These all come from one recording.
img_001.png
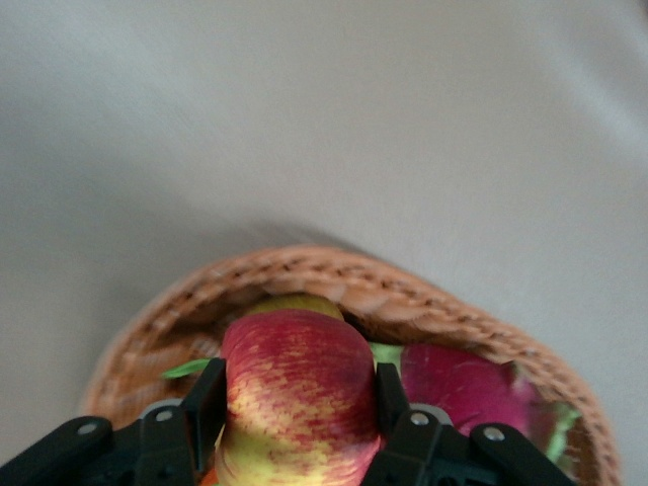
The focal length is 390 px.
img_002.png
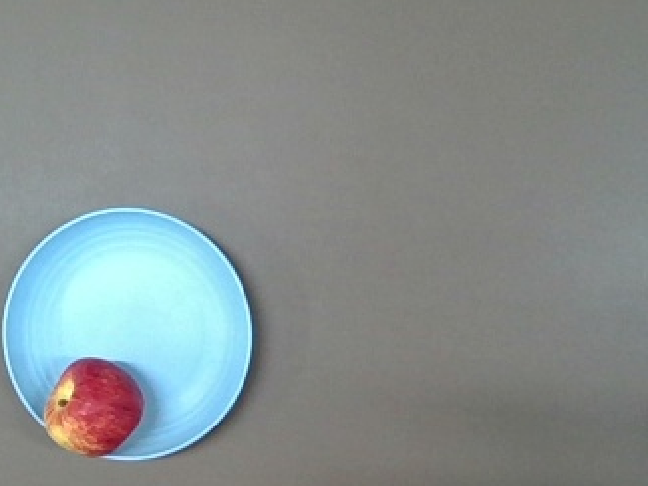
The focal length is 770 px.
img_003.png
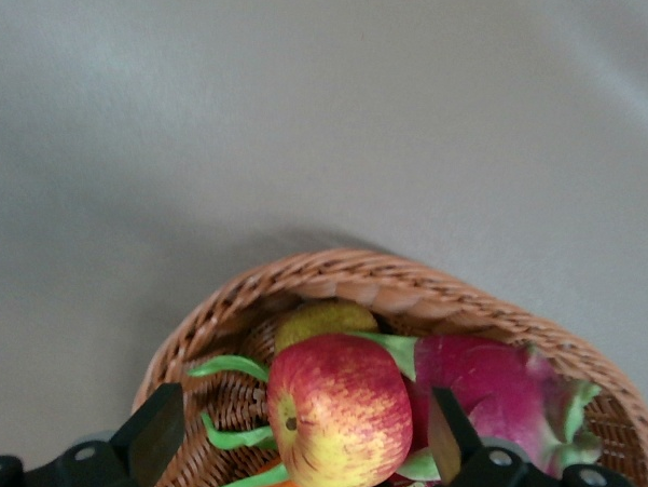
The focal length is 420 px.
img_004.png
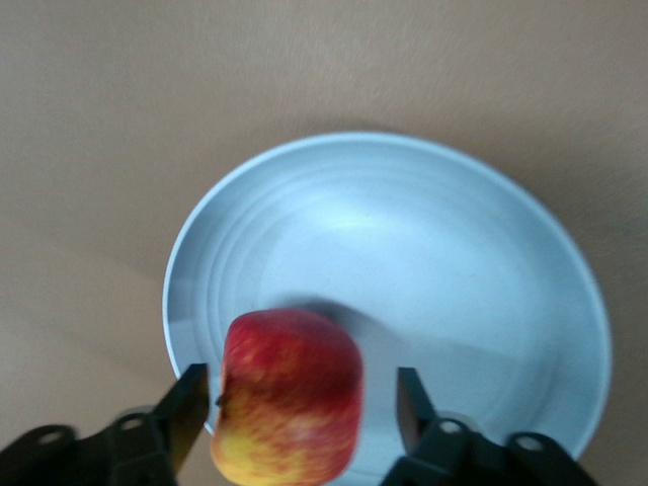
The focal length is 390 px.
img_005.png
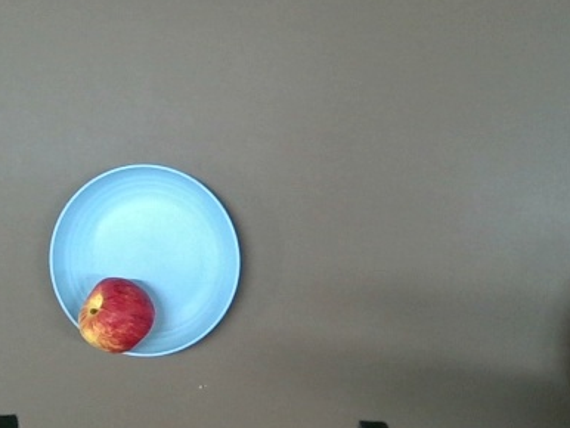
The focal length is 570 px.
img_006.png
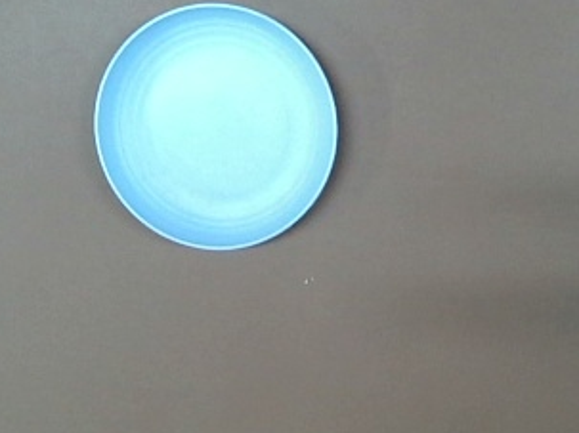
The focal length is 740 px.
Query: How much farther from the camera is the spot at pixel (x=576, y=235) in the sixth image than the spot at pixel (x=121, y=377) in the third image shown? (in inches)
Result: 12.5 inches
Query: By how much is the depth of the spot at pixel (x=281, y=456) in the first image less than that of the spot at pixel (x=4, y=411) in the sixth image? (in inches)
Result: 22.7 inches
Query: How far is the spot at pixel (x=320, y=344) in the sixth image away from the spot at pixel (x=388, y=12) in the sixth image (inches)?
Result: 11.4 inches
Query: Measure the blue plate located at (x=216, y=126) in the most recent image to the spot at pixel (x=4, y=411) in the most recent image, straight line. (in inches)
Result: 13.2 inches
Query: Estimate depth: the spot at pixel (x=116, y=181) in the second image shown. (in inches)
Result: 24.5 inches
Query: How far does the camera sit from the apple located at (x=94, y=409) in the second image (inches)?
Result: 21.7 inches
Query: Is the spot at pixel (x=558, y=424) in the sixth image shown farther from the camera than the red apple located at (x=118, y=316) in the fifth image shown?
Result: Yep
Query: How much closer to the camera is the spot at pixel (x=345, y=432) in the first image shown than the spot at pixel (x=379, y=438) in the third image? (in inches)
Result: 1.7 inches
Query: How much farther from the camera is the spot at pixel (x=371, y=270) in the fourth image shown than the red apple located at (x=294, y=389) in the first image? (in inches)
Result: 2.1 inches
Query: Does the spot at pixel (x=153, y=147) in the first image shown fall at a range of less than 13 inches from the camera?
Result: Yep
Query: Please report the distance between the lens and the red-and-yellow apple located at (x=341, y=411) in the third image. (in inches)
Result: 6.7 inches
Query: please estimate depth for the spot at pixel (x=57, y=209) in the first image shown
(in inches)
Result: 10.1 inches
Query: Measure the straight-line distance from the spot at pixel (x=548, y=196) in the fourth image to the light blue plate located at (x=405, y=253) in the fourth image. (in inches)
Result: 2.5 inches
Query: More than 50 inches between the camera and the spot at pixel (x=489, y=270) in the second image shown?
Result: Nope
